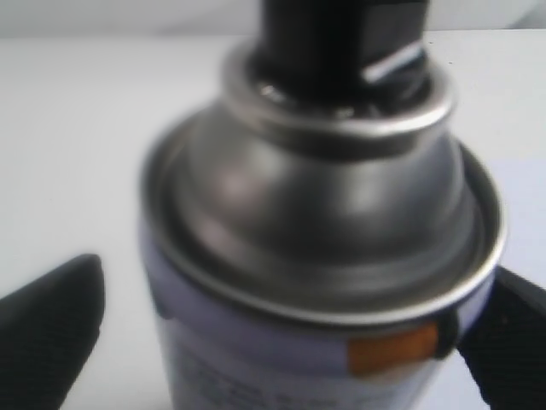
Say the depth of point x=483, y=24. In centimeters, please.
49.6 cm
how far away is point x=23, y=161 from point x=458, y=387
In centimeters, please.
27.4 cm
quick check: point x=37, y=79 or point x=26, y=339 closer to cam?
Point x=26, y=339
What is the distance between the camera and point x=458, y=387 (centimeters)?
17.7 cm
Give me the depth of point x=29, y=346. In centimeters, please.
7.4 cm
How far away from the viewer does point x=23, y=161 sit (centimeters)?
27.2 cm
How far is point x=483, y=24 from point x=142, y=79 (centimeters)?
39.5 cm
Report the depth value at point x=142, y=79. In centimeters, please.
36.5 cm
